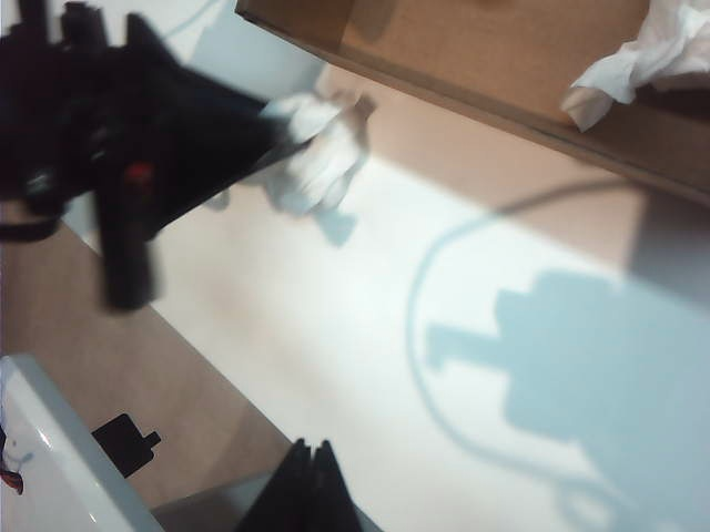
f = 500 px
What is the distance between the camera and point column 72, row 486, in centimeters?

About 43cm

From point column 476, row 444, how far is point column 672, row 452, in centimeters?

About 7cm

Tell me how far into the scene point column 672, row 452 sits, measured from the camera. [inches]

About 7in

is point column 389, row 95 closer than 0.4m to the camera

Yep

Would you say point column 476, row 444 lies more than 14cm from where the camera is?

Yep

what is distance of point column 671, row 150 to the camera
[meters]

About 0.17m

